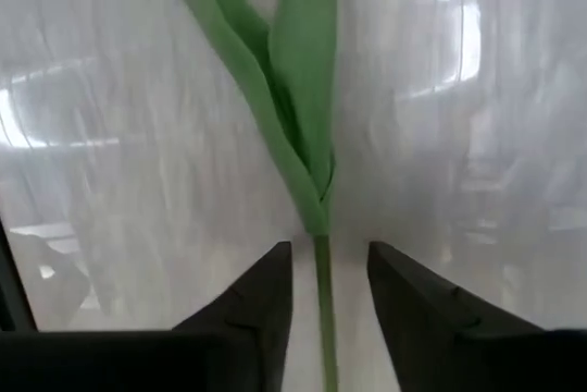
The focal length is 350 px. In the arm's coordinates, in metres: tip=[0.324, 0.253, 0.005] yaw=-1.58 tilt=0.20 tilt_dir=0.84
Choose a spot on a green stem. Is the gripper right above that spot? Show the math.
Green stem: at (321, 240)
Spot straight below the gripper: (332, 254)
Error right in the image ≈ -0.004 m
Error up in the image ≈ 0.004 m
Image right, in the arm's axes = (cos(yaw), sin(yaw)) = (cos(-1.58), sin(-1.58)) = (-0.009, -1.000)
Image up, in the arm's axes = (-sin(yaw), cos(yaw)) = (1.000, -0.009)
Move = error right · image right + error up · image up = -0.004 · (-0.009, -1.000) + 0.004 · (1.000, -0.009) = (0.004, 0.004) m
Target = tip + move = (0.324, 0.253) + (0.004, 0.004) = (0.328, 0.257) m
Distance to move = √(0.004² + 0.004²) = 0.006 m
Lined up (within 0.02 m)? 0.006 < 0.02, so yes
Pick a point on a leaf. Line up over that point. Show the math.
Leaf: at (239, 59)
Spot straight below the gripper: (332, 254)
Error right in the image ≈ -0.027 m
Error up in the image ≈ 0.057 m
Image right, in the arm's axes = (cos(yaw), sin(yaw)) = (cos(-1.58), sin(-1.58)) = (-0.009, -1.000)
Image up, in the arm's axes = (-sin(yaw), cos(yaw)) = (1.000, -0.009)
Move = error right · image right + error up · image up = -0.027 · (-0.009, -1.000) + 0.057 · (1.000, -0.009) = (0.057, 0.026) m
Target = tip + move = (0.324, 0.253) + (0.057, 0.026) = (0.381, 0.279) m
Distance to move = √(0.057² + 0.026²) = 0.063 m
Lined up already (within 0.02 m)? 0.063 ≥ 0.02, so no
